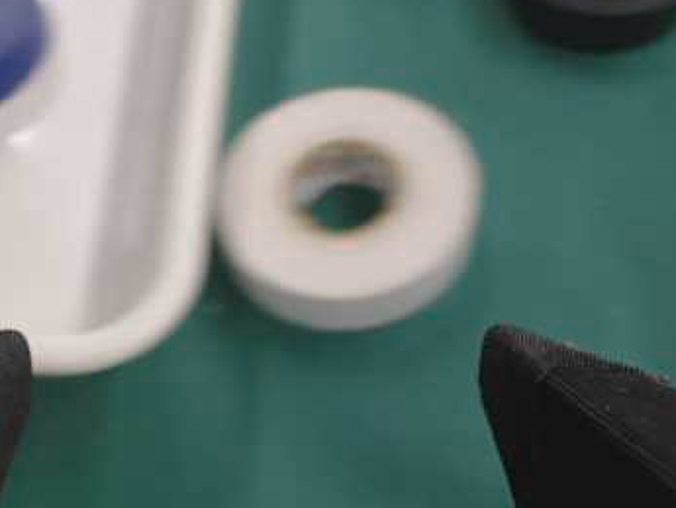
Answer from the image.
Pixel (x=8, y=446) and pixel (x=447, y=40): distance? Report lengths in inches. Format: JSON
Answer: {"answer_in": 11.7}
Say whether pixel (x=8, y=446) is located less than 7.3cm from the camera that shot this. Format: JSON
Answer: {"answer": false}
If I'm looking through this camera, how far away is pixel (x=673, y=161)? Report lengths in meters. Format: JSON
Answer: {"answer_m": 0.395}
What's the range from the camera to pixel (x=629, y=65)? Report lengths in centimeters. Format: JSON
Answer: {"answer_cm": 41.6}
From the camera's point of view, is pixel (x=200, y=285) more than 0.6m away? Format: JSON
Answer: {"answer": false}
